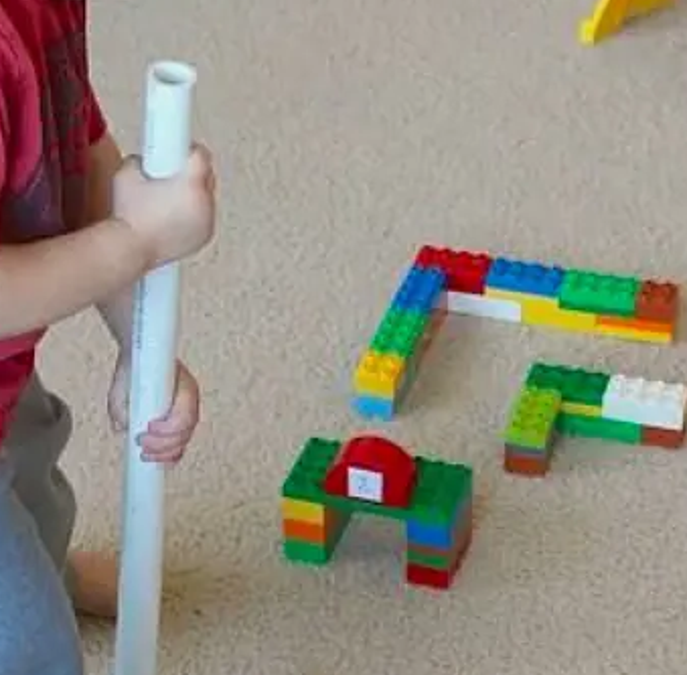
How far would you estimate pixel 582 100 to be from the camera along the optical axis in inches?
75.7

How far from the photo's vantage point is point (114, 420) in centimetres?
125

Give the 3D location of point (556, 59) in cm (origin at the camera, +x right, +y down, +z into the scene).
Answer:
(19, -25, 198)

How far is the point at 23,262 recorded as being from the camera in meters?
1.03

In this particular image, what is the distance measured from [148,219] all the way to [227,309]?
1.99 feet

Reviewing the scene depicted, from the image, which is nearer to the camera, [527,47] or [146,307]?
[146,307]

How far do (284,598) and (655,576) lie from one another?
25cm

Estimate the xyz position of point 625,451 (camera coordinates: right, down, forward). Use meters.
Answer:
(0.20, 0.08, 1.57)

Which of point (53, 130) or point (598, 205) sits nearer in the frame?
point (53, 130)

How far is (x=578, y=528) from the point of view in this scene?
1.51 m

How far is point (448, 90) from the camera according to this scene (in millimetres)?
1936

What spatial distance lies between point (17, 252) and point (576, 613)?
21.9 inches

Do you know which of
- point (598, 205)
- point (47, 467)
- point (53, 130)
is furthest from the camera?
point (598, 205)

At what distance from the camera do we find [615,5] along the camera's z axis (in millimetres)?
1995

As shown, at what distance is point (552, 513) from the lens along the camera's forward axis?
1.52 meters

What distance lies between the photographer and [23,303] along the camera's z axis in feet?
3.37

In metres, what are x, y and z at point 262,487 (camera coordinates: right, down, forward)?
(-0.06, 0.10, 1.54)

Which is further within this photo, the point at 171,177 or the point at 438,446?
the point at 438,446

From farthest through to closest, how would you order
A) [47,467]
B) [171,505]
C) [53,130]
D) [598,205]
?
[598,205]
[171,505]
[47,467]
[53,130]

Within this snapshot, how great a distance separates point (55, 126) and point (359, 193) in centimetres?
74

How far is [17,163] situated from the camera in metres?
1.02

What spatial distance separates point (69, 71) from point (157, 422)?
22 centimetres

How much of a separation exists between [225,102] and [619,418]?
527 mm
